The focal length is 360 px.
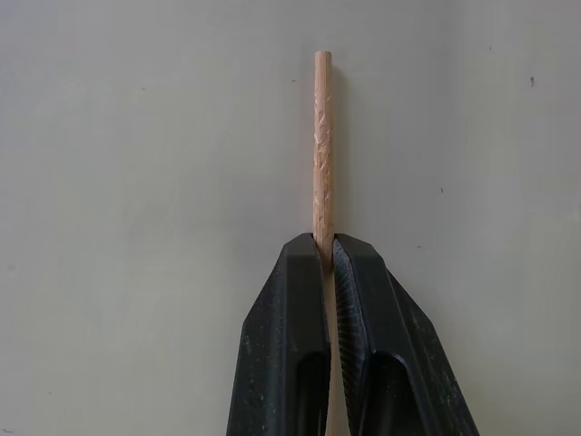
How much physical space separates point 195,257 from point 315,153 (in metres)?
0.046

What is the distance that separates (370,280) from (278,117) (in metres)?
0.058

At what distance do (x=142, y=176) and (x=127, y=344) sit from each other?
0.166 feet

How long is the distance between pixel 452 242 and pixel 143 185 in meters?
0.095

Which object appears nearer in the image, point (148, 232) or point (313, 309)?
point (313, 309)

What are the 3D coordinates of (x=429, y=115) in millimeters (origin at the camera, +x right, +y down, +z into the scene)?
(43, -32, 109)

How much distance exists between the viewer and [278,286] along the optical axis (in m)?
0.072

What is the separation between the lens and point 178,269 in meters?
0.106

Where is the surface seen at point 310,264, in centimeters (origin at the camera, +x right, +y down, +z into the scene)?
(0.4, 1.0, 7.6)

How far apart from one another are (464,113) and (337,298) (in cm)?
7.2

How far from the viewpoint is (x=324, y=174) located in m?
0.099

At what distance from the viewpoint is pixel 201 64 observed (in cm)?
10.3

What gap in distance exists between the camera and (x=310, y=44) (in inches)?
4.13

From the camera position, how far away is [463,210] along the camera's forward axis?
112 mm

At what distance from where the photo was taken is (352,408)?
68mm

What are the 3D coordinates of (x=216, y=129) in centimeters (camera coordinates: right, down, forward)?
(-2.2, -2.6, 10.4)

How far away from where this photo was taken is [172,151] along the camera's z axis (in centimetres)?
10.4

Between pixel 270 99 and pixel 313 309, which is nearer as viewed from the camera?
pixel 313 309

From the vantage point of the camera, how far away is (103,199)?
102 millimetres

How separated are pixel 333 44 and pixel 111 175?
75mm

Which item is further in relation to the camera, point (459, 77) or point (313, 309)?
point (459, 77)
